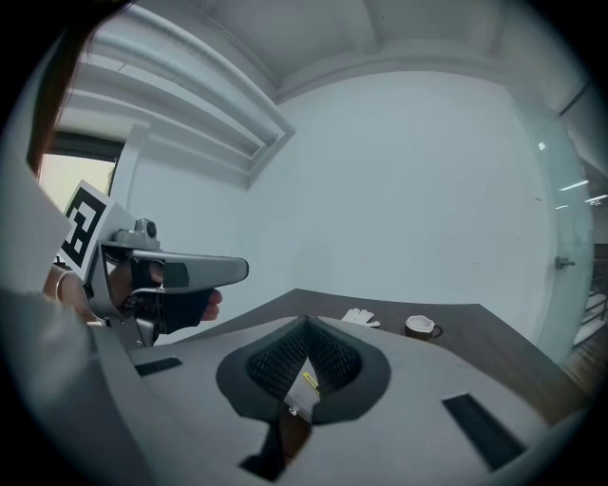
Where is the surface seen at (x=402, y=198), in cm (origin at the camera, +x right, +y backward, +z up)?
(59.9, -77.8, 28.0)

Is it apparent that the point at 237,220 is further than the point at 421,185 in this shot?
Yes

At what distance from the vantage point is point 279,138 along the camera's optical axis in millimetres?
1238

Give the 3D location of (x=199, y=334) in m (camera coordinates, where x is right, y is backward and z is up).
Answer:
(-0.414, -0.426, -0.353)

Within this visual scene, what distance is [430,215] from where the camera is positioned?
2.302ft

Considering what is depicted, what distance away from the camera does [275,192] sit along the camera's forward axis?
1211 mm

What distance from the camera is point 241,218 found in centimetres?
133.8

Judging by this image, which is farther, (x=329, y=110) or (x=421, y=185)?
(x=329, y=110)

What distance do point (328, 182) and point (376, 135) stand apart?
0.52m

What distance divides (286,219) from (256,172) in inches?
26.25

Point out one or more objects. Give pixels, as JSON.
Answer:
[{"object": "yellow knife", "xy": [310, 380]}]

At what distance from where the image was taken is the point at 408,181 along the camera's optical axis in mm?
759

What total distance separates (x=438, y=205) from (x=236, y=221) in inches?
62.85

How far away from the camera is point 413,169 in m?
0.74

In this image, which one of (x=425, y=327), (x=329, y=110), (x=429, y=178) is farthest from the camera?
(x=329, y=110)

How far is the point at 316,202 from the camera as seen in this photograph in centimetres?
102.8

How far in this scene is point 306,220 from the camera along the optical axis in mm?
1061

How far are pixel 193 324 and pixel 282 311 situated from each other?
2.007ft
